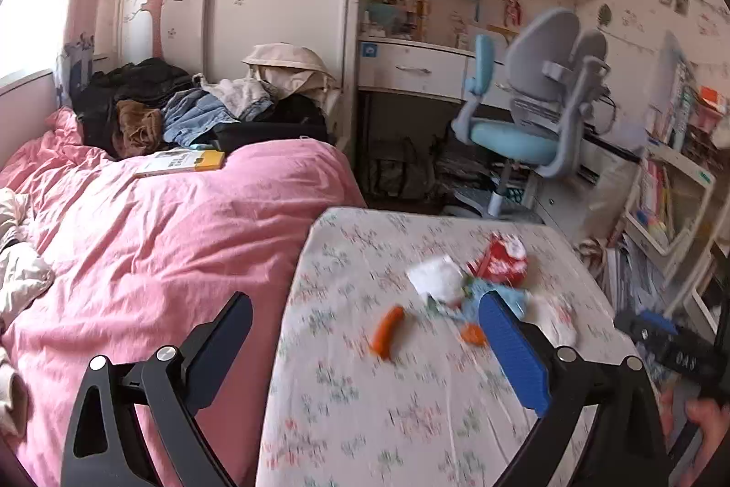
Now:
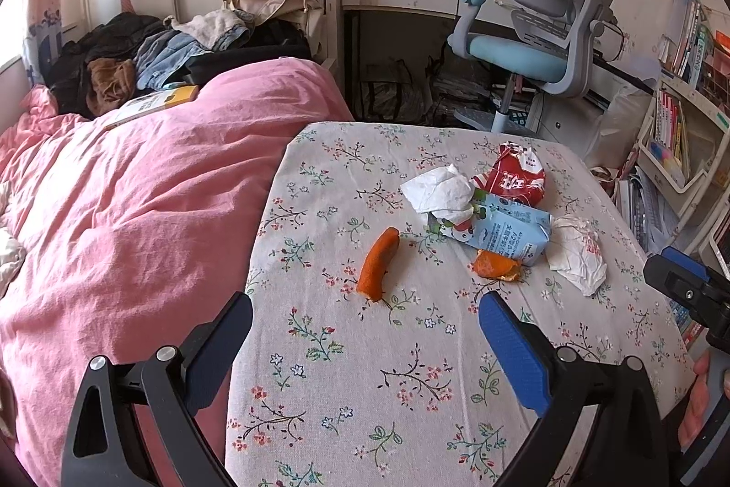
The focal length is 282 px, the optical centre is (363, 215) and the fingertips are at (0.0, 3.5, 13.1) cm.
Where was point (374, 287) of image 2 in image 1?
[383, 349]
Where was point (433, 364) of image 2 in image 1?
[428, 408]
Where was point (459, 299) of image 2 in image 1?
[449, 361]
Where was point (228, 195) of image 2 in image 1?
[263, 267]
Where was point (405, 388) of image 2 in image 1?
[406, 425]
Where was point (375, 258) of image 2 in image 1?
[384, 327]
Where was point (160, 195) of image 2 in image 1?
[203, 258]
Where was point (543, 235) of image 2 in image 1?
[519, 312]
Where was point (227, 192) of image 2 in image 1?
[262, 265]
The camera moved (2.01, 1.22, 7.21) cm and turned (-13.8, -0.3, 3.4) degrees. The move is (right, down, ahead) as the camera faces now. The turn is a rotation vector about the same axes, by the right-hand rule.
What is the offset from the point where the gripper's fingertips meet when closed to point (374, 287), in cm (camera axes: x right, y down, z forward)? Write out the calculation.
In image 1: (383, 349)
Lens distortion: too large to triangulate
Estimated depth ≈ 22.0 cm
Right of the camera ≈ 0.9 cm
Down from the camera ≈ 5.8 cm
Offset = (right, down, depth) - fingertips = (0.9, 5.8, 22.0) - (0.0, 3.5, 13.1) = (0.9, 2.3, 8.9) cm
If I closed now, would that point be between the fingertips? no
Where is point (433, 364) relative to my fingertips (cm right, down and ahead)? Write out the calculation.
In image 1: (428, 408)
Lens distortion: too large to triangulate
Estimated depth ≈ 18.3 cm
Right of the camera ≈ 5.2 cm
Down from the camera ≈ 11.0 cm
Offset = (right, down, depth) - fingertips = (5.2, 11.0, 18.3) - (0.0, 3.5, 13.1) = (5.2, 7.5, 5.2) cm
If I closed now, would that point be between the fingertips? no
